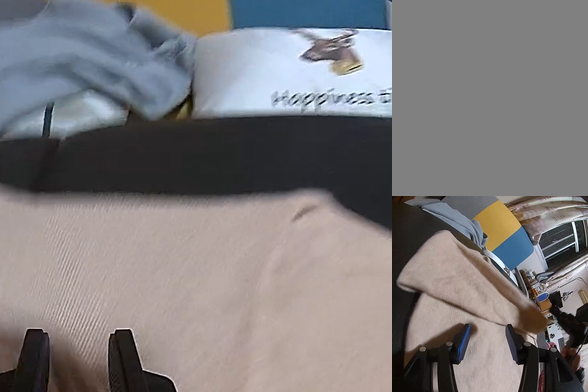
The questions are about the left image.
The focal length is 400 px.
1. Identify the one closer to the camera: the spot at (277, 165) or the spot at (339, 23). Use a full sentence.
Of the two, the spot at (277, 165) and the spot at (339, 23), the one nearest the camera is the spot at (277, 165).
2. Which of these two is further from the camera: the spot at (141, 187), the spot at (208, 241)? Use a full sentence.
Ranking the spot at (141, 187) and the spot at (208, 241) by depth, the farther comes out as the spot at (141, 187).
3. For this image, determine the depth of the spot at (191, 298). Report lengths in centimeters. Use a full sentence.
From the lens, the spot at (191, 298) is about 22.6 centimeters away.
4. How far would I have to move to get from the spot at (191, 298) to the spot at (339, 23) in a straight line in centimeters? Use a full sentence.
Going straight from the spot at (191, 298) to the spot at (339, 23) covers 77.2 centimeters.
5. For this image, determine the depth of the spot at (108, 318). Report lengths in centimeters. Use a full sentence.
From the lens, the spot at (108, 318) is about 21.7 centimeters away.
